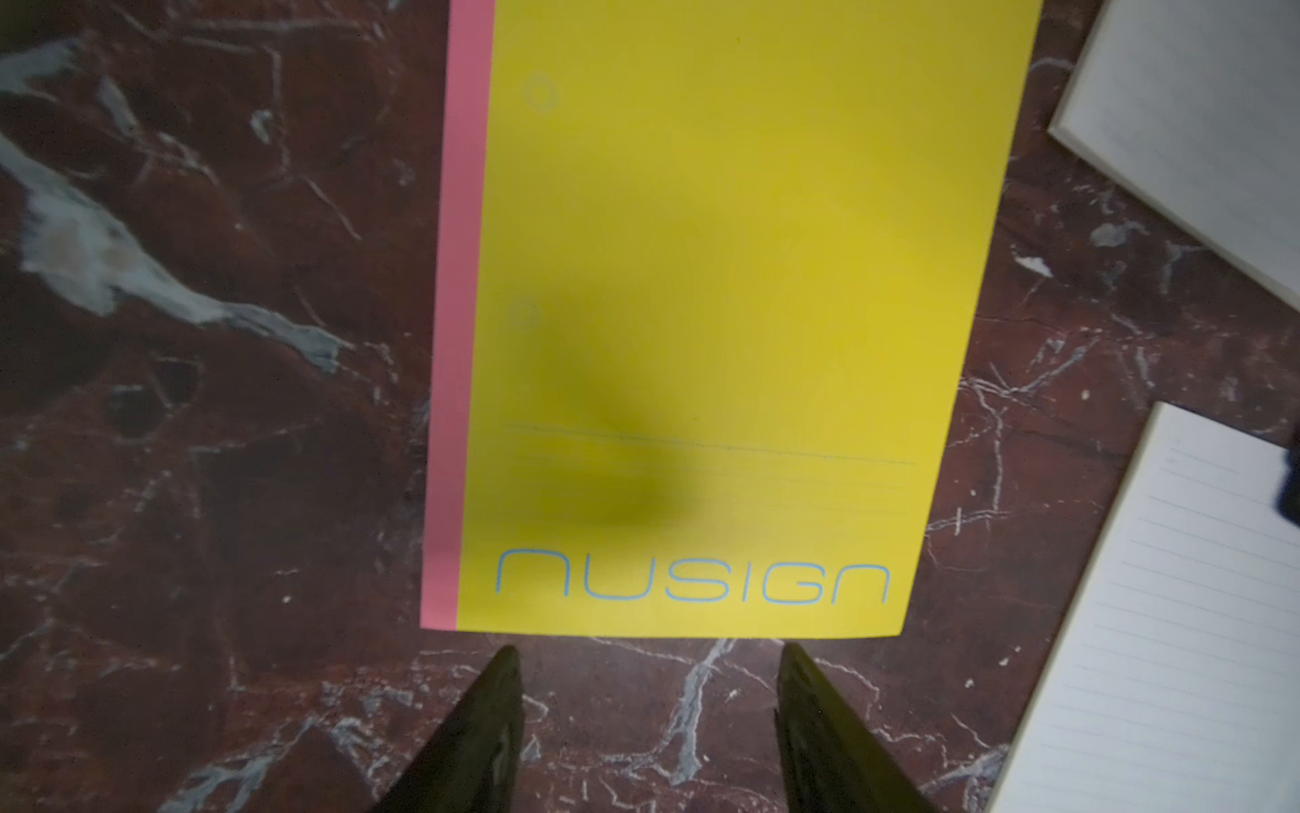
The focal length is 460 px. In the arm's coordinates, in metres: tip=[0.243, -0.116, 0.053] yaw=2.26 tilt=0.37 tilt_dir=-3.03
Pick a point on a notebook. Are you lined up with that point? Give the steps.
Notebook: pixel (720, 201)
Going straight down, the gripper lands at: (621, 566)
Offset right in the picture ≈ 0.028 m
Offset up in the picture ≈ 0.096 m
Picture right, in the arm's axes = (cos(yaw), sin(yaw)) = (cos(2.26), sin(2.26)) = (-0.636, 0.772)
Picture up, in the arm's axes = (-sin(yaw), cos(yaw)) = (-0.772, -0.636)
Move = offset right × picture right + offset up × picture up = 0.028 × (-0.636, 0.772) + 0.096 × (-0.772, -0.636) = (-0.092, -0.039) m
Target = tip + move = (0.243, -0.116) + (-0.092, -0.039) = (0.151, -0.155) m
Length of the move = √((-0.092)² + (-0.039)²) = 0.100 m
Lined up (within 0.02 m)? 0.100 ≥ 0.02, so no
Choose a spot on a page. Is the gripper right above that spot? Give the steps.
Page: pixel (1180, 108)
Going straight down, the gripper lands at: (621, 566)
Offset right in the picture ≈ 0.173 m
Offset up in the picture ≈ 0.125 m
Picture right, in the arm's axes = (cos(yaw), sin(yaw)) = (cos(2.26), sin(2.26)) = (-0.636, 0.772)
Picture up, in the arm's axes = (-sin(yaw), cos(yaw)) = (-0.772, -0.636)
Move = offset right × picture right + offset up × picture up = 0.173 × (-0.636, 0.772) + 0.125 × (-0.772, -0.636) = (-0.207, 0.054) m
Target = tip + move = (0.243, -0.116) + (-0.207, 0.054) = (0.036, -0.062) m
Length of the move = √((-0.207)² + 0.054²) = 0.214 m
Lined up (within 0.02 m)? 0.214 ≥ 0.02, so no
